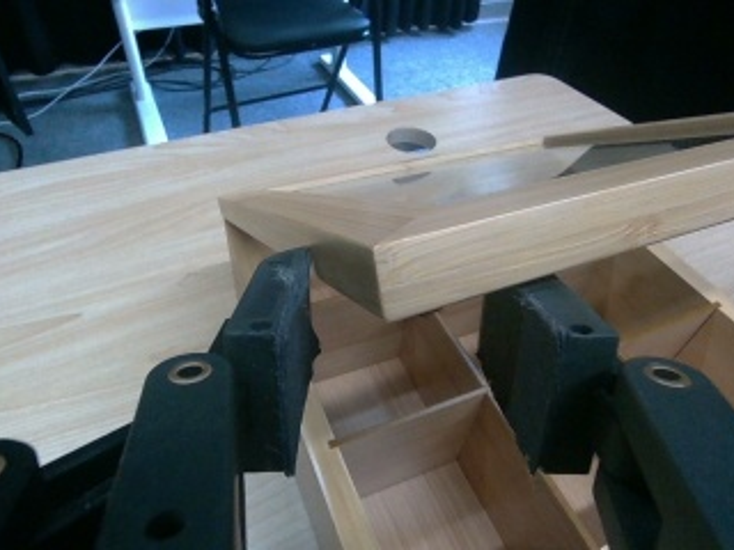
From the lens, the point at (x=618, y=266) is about 30.1 cm away.
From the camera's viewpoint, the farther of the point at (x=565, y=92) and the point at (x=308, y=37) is the point at (x=308, y=37).
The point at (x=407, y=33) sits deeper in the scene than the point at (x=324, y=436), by 214.2 cm.
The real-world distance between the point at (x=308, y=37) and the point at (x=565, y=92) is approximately 76.9 cm.
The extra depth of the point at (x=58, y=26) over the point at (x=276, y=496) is 151.4 cm.
